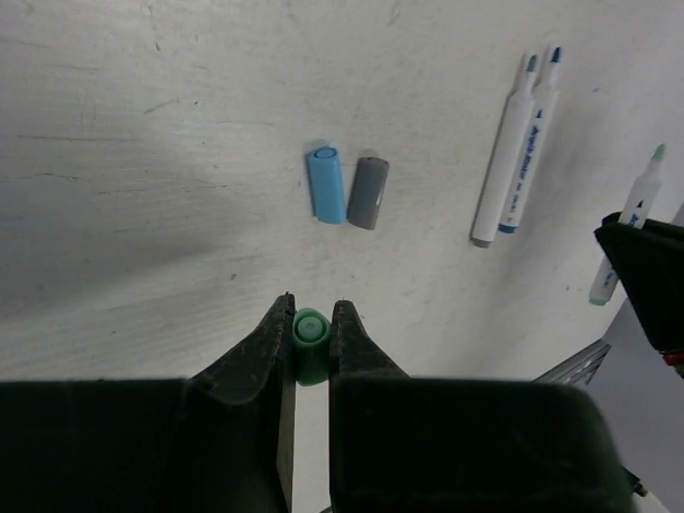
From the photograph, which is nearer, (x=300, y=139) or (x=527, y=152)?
(x=300, y=139)

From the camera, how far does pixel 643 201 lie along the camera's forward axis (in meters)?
0.249

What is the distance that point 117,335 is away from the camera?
0.504 feet

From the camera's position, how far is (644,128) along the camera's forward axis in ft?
1.223

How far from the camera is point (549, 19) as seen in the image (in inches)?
8.62

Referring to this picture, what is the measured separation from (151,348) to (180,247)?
0.148 ft

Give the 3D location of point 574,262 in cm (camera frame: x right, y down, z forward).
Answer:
(23.3, 0.6, 43.0)

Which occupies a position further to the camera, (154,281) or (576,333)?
(576,333)

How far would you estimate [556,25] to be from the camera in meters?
0.225

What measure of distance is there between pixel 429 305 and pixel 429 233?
0.205ft

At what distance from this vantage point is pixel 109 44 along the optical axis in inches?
4.36

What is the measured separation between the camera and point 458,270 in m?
0.289

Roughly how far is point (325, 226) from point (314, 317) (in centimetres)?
7.5

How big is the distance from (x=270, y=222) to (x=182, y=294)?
44 mm

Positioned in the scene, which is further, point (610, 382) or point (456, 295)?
point (610, 382)

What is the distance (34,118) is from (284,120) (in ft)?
0.247

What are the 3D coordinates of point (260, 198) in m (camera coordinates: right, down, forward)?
(-0.031, -0.022, 0.163)

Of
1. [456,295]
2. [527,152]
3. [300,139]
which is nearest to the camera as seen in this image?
[300,139]

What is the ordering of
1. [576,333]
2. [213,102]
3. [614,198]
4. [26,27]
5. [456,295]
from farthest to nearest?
1. [576,333]
2. [614,198]
3. [456,295]
4. [213,102]
5. [26,27]

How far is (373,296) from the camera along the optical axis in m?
0.242

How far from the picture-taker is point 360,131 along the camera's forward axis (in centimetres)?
17.8

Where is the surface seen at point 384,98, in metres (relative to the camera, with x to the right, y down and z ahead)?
(0.018, -0.065, 0.178)

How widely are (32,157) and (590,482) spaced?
0.136 meters
